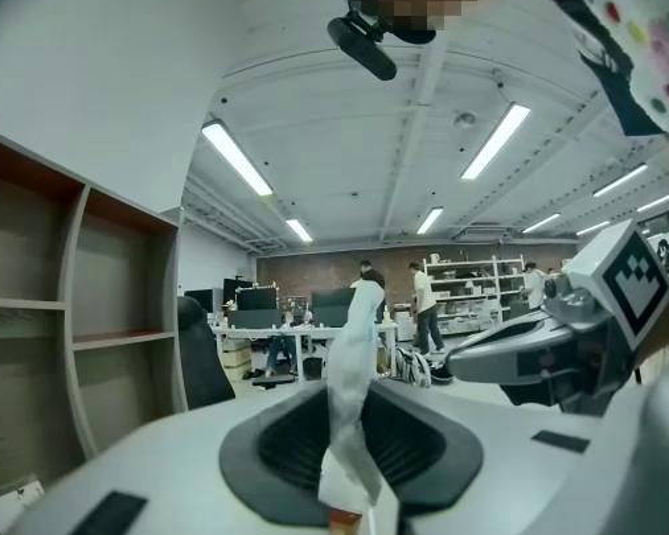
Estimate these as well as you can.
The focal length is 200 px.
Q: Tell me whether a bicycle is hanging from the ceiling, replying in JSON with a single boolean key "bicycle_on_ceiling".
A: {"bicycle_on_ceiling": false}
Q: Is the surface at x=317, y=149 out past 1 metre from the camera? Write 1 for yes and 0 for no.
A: 1
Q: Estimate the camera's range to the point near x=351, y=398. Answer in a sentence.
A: The camera's distance to the point near x=351, y=398 comes out to 0.09 metres.
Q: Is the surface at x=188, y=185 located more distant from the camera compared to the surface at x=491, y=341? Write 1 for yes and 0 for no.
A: 1
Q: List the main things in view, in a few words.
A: Shelves, ceiling lights, people, desks, monitors, robotic gripper
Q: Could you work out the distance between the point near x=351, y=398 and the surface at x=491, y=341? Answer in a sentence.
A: In the real scene, the point near x=351, y=398 and the surface at x=491, y=341 are separated by 0.14 metres, point to point.
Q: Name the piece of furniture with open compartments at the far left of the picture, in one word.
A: Bookcase
